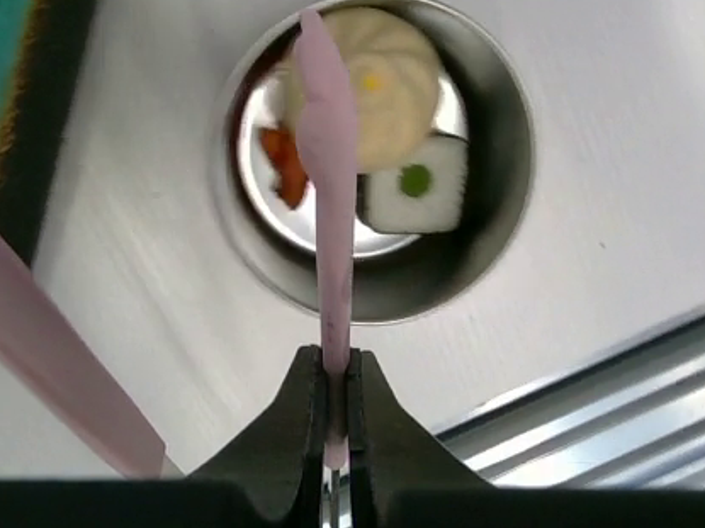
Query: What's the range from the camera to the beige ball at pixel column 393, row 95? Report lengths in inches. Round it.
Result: Close to 9 in.
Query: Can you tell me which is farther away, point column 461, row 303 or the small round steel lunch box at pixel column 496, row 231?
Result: Point column 461, row 303, I'd say.
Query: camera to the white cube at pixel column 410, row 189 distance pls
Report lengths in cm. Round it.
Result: Approximately 27 cm.
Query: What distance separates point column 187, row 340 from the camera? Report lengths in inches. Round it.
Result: Depth: 12 in.
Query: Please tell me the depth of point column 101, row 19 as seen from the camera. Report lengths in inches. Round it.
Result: I'd estimate 10 in.
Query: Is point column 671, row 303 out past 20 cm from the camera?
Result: yes
